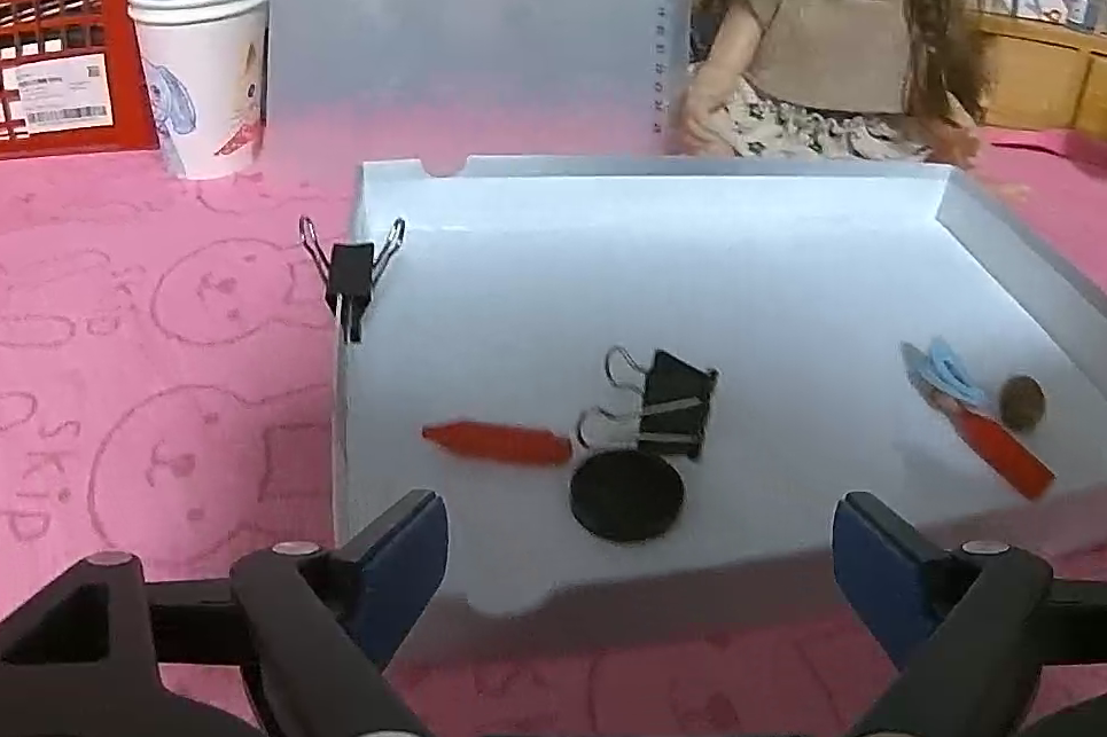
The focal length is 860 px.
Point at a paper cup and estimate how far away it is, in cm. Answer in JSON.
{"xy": [201, 51], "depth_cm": 35.3}
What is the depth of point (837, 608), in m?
0.217
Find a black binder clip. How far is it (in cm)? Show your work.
Location: (672, 391)
Edges: (636, 447), (658, 350)
Apparent span = sqrt((658 - 636)^2 + (447 - 350)^2) = 99 px
True span ≈ 3.1 cm
Distance = focal length * true span / apparent span = 860 * 3.1 / 99 = 26.9 cm
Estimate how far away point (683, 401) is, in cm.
25.2
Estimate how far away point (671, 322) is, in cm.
32.5
